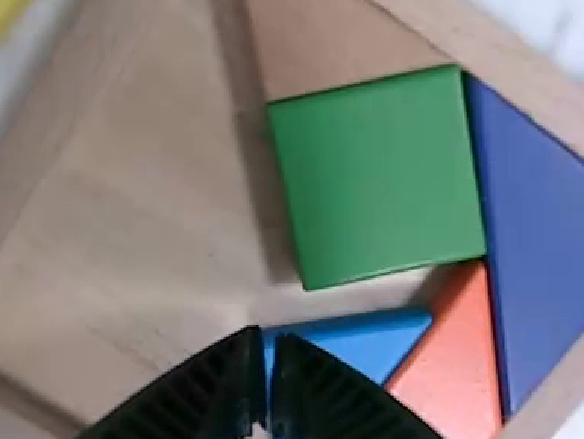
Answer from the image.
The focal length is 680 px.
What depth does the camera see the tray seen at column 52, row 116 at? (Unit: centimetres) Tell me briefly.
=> The camera is 12.6 cm from the tray seen at column 52, row 116.
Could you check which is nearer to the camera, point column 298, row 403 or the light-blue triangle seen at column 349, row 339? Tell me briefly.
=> Point column 298, row 403 is closer.
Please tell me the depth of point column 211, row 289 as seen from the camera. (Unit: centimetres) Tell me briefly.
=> 13.4 cm.
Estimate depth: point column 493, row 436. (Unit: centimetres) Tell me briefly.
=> 13.3 cm, roughly.
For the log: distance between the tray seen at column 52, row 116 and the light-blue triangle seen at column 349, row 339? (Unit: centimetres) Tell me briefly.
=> About 6.9 cm, straight-line.
